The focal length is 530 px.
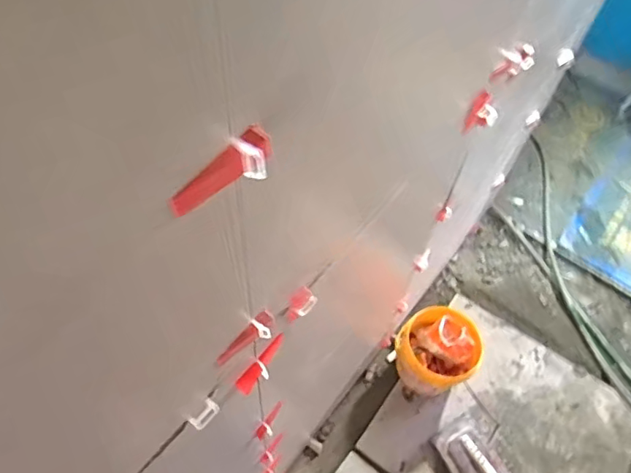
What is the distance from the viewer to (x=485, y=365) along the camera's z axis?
181.9 cm

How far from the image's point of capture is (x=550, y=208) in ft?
6.97

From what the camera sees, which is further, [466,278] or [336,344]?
[466,278]

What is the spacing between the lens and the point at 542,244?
2049 millimetres

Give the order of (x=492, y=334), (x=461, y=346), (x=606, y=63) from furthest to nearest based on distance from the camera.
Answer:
(x=606, y=63) > (x=492, y=334) > (x=461, y=346)

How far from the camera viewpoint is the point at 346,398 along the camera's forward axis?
174.0cm

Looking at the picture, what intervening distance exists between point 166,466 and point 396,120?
118.1cm

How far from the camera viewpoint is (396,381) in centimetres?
177.1

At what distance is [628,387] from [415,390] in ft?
2.48

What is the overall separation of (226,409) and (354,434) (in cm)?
41.3

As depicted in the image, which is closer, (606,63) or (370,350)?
(370,350)

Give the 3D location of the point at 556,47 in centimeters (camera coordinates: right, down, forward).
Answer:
(59.0, -46.5, 130.8)

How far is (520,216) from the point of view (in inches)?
83.20

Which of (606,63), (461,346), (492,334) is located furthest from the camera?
(606,63)

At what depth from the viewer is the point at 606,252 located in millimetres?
1996

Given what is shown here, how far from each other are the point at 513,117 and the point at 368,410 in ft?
3.26

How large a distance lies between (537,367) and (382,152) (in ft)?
3.07

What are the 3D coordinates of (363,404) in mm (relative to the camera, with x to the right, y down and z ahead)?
(154, 542, 1717)

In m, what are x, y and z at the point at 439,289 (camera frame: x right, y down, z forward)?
(0.464, 0.198, 1.999)

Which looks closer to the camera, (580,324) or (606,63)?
(580,324)

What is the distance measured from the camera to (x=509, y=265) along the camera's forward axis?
2045 millimetres

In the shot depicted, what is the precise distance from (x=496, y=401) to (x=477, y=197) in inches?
27.14

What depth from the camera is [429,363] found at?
1763mm
